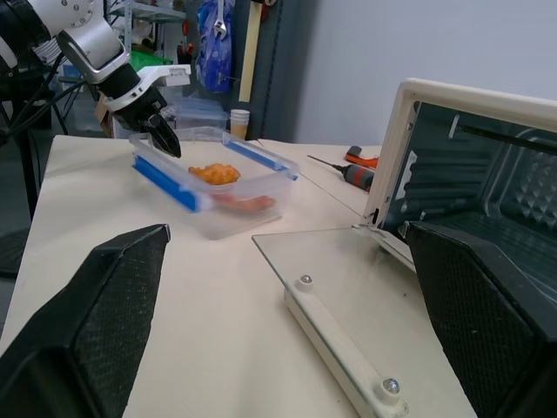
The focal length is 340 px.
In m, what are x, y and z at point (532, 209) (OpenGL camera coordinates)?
(0.315, -0.002, -0.412)

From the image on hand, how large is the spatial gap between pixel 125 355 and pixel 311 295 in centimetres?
21.0

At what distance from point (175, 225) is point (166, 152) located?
12.5 cm

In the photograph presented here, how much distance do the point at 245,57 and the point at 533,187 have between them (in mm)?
924

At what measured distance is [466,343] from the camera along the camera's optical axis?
7.1 centimetres

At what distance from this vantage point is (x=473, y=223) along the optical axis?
424 millimetres

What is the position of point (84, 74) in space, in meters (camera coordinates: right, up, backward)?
(-0.210, 0.149, -0.381)

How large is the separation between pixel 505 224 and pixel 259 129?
878 mm

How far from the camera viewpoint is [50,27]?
34.0cm

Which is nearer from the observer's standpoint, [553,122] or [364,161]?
[553,122]

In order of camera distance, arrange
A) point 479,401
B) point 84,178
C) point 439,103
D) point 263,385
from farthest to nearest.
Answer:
point 84,178
point 439,103
point 263,385
point 479,401

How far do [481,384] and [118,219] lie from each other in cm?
37.0

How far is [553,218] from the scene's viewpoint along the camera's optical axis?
0.394 m

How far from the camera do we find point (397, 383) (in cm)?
19.3

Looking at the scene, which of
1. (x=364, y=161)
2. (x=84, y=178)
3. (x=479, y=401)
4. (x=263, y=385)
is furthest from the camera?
(x=364, y=161)

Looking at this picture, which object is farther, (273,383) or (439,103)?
(439,103)

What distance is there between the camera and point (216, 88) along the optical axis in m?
1.274

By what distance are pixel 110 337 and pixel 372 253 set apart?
348 mm

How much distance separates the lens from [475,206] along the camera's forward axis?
1.461ft

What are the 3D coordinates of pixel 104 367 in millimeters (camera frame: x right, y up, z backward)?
(-31, -29, -62)

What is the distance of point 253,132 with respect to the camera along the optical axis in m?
1.213

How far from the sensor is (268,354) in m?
0.235

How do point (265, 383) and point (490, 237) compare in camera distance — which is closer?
point (265, 383)
